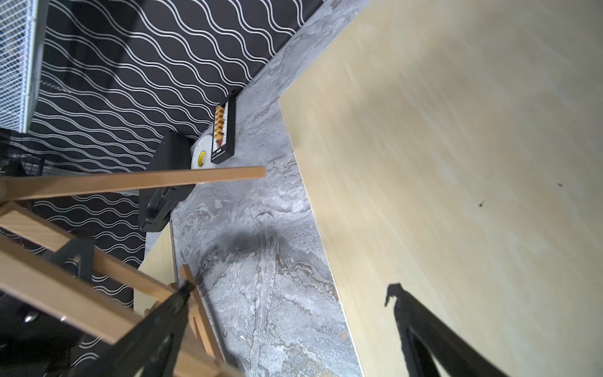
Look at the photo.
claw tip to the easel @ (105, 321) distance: 13.7 centimetres
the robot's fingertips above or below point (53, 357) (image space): Above
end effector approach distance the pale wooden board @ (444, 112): 16.7 centimetres
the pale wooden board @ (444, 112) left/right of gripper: Right
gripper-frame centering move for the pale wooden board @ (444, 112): 15.8 centimetres to the right, 5.3 centimetres up
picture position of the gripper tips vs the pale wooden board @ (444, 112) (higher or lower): Lower
